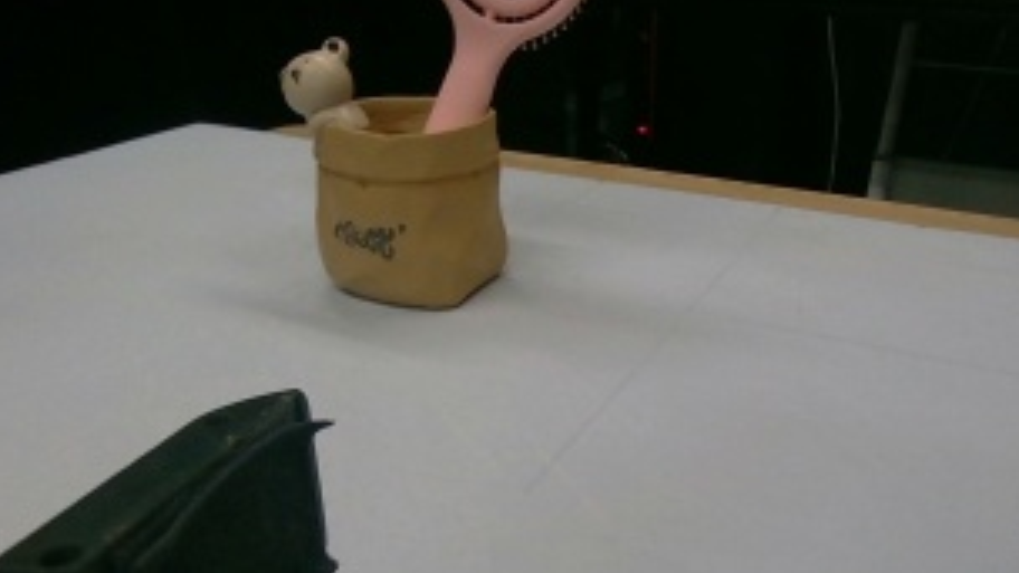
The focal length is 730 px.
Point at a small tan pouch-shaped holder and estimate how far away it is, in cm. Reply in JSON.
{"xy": [410, 236], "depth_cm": 30.1}
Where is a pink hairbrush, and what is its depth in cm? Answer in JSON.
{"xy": [501, 31], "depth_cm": 30.7}
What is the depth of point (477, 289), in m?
0.34
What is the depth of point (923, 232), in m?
0.39
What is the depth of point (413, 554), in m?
0.20
